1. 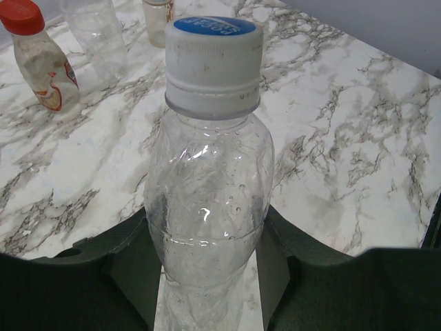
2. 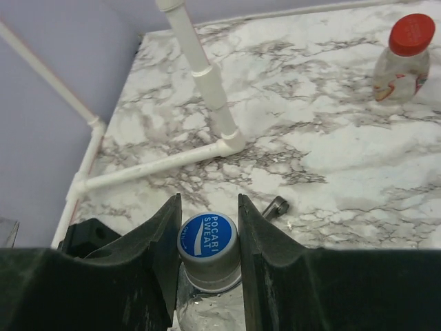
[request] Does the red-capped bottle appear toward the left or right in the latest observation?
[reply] right
